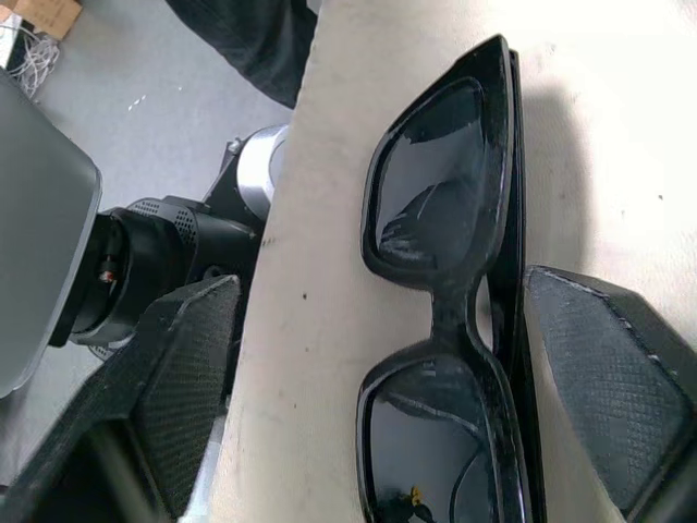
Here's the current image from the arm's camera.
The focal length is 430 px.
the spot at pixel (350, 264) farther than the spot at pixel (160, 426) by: 3.2 inches
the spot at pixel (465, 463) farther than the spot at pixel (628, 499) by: 1.1 inches
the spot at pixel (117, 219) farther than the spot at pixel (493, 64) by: 5.7 inches
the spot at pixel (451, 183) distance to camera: 4.5 inches
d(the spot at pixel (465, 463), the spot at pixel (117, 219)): 9.3 inches
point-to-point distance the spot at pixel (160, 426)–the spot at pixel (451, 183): 3.4 inches
